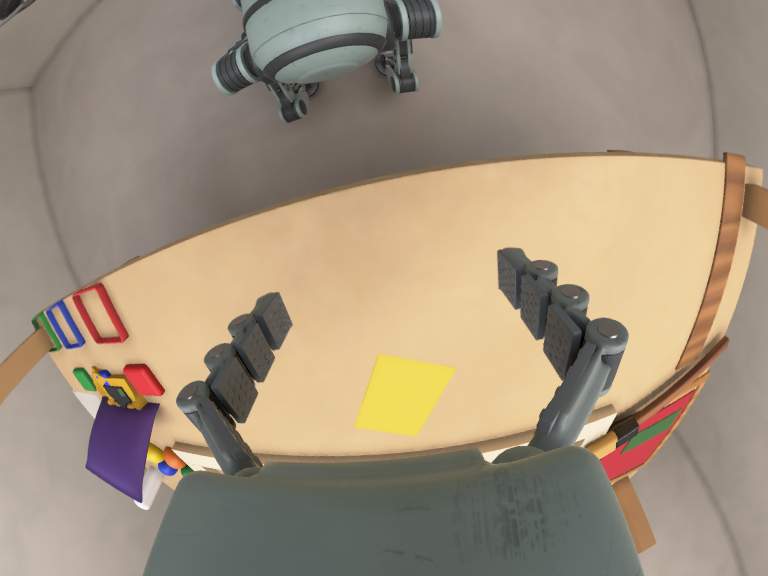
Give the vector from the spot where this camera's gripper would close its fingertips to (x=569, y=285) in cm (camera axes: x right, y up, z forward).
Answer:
(6.8, 0.2, -5.5)

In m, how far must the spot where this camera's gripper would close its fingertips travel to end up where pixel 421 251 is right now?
0.098

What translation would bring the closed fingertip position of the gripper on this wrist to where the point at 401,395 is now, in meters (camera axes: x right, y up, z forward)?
(0.018, -0.123, 0.169)

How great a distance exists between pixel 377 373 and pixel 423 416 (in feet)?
0.316

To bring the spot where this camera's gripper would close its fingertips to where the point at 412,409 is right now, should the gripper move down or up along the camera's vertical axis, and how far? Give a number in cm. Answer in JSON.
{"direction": "down", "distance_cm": 14.7}

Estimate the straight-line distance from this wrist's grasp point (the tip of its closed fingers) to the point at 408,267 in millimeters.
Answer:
99

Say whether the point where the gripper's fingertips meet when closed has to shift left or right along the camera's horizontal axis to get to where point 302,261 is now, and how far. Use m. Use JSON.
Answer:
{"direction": "left", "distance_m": 0.073}

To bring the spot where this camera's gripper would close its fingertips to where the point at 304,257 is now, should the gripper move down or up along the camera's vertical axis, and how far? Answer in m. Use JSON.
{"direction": "up", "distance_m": 0.027}

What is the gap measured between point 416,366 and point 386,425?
0.370ft

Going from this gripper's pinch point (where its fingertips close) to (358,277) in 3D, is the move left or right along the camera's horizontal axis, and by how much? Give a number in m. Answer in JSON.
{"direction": "left", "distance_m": 0.024}

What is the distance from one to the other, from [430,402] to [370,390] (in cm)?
7.4

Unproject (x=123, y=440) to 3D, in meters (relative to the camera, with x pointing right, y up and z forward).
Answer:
(-0.447, -0.262, 0.303)

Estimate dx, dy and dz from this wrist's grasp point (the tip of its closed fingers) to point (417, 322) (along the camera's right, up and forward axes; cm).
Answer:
(2.9, -3.2, 12.2)

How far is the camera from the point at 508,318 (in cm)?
26.8

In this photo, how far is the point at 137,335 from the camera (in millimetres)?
296

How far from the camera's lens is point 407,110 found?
795mm

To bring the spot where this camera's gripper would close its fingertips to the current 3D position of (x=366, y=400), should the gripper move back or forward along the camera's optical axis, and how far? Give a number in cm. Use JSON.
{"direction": "forward", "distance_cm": 17.4}

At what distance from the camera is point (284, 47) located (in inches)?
12.83

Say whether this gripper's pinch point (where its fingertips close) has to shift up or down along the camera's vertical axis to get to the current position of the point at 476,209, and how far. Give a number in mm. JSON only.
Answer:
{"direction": "up", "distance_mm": 64}

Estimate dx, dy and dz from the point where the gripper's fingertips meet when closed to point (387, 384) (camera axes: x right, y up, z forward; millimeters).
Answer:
(2, -106, 160)
